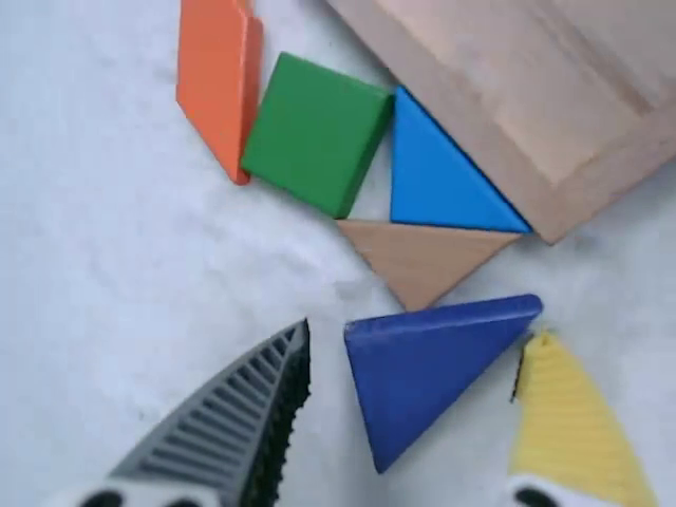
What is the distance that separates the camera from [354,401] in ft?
0.46

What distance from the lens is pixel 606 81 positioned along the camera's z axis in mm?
107

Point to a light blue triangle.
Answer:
(444, 174)

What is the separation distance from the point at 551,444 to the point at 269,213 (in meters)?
0.09

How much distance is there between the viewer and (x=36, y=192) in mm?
180

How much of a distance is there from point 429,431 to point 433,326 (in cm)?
3.9

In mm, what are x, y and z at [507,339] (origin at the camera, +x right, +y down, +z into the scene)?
(42, 21, 111)

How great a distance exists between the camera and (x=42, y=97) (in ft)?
0.56

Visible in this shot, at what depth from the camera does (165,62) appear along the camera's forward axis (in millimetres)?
150

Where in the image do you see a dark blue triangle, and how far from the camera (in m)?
[423,370], 0.116 m

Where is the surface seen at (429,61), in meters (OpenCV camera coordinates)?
(0.025, -0.045, 0.117)

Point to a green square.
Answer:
(318, 131)

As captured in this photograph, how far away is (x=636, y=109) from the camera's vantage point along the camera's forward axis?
106mm

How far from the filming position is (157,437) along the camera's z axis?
3.48 inches

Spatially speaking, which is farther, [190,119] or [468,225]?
[190,119]

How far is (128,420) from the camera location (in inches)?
7.11

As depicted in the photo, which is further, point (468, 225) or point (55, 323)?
point (55, 323)

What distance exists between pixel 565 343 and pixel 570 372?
15 mm

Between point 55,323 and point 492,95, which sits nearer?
point 492,95

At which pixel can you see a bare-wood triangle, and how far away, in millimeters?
[423,259], 119 millimeters

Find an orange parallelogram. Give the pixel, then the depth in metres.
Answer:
(217, 86), 0.137 metres

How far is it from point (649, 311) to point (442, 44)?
80mm

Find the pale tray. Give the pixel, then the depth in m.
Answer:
[592, 148], 0.108 m
